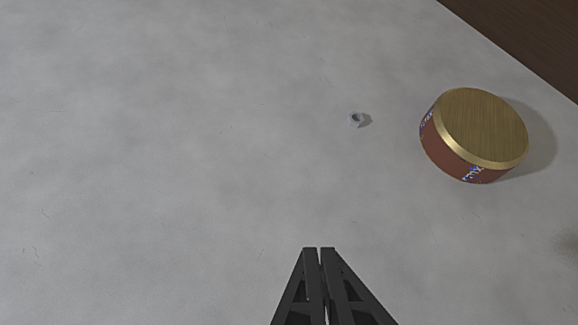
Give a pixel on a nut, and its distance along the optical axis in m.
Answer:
[357, 116], 0.330 m

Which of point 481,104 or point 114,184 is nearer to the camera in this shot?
point 114,184

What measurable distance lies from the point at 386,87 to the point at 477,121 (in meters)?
0.091

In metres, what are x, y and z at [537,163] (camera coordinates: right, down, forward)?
(0.231, 0.001, 0.338)

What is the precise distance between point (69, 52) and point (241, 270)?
24.7 cm

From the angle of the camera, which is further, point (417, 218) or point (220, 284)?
point (417, 218)

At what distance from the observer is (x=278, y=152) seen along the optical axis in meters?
0.303

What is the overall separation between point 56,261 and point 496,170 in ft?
1.068

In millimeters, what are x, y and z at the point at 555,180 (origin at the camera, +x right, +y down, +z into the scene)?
(243, 16, 332)

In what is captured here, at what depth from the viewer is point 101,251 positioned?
24.4 cm

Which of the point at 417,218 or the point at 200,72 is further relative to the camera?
the point at 200,72

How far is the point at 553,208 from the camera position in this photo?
315 millimetres

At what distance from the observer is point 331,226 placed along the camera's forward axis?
0.908 feet

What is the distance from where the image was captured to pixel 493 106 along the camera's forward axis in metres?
0.317

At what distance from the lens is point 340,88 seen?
1.145 ft

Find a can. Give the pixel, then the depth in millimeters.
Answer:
(473, 135), 297 millimeters

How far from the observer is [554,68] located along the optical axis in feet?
4.738

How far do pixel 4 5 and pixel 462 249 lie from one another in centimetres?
45.7

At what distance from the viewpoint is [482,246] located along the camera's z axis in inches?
11.31
